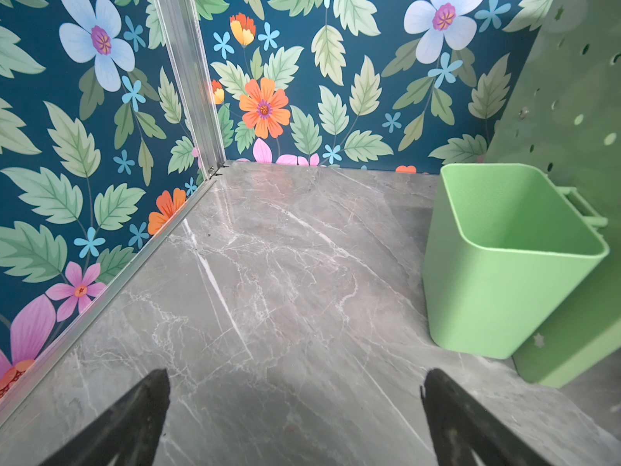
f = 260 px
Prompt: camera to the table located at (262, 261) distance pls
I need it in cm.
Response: About 27.3 centimetres.

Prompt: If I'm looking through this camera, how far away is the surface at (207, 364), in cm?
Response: About 19.4 centimetres.

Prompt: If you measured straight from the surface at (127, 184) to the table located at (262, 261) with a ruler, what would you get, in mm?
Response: About 219 millimetres.

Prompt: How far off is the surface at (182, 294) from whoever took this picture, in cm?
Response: About 24.1 centimetres.

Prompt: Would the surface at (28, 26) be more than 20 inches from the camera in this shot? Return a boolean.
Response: False

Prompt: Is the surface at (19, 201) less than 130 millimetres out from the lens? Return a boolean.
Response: False

